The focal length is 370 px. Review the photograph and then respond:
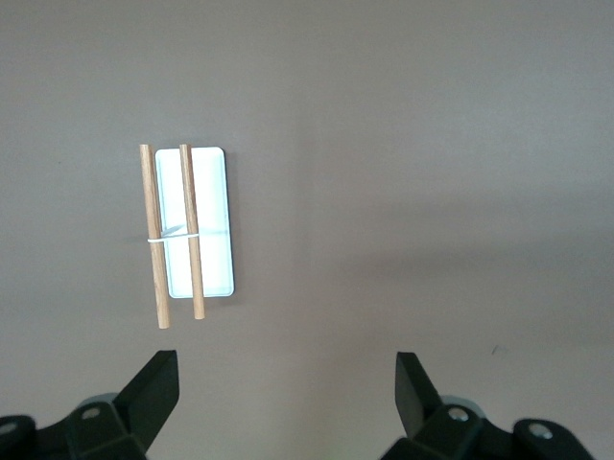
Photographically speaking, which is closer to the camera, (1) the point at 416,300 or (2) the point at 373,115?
(2) the point at 373,115

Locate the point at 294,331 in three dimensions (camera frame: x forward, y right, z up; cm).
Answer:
(62.8, -2.7, -16.4)

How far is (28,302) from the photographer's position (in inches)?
23.94

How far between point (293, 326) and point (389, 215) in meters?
0.245

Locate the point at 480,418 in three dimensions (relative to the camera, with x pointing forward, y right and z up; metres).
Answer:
(0.102, 0.047, -0.051)

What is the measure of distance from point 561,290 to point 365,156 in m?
0.410

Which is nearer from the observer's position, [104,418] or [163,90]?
[104,418]

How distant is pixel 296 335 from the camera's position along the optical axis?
630 millimetres

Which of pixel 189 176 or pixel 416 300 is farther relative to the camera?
pixel 416 300

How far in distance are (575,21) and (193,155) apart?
24.38 inches

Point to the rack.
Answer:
[188,231]

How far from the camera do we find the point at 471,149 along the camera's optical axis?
59.0cm

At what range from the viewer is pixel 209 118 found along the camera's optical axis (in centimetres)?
57.2

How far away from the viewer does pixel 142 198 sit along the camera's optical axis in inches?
23.17

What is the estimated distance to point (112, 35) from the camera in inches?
21.69

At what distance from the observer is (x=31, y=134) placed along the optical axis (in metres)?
0.569

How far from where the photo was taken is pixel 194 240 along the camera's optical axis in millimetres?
490

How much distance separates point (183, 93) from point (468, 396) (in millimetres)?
698
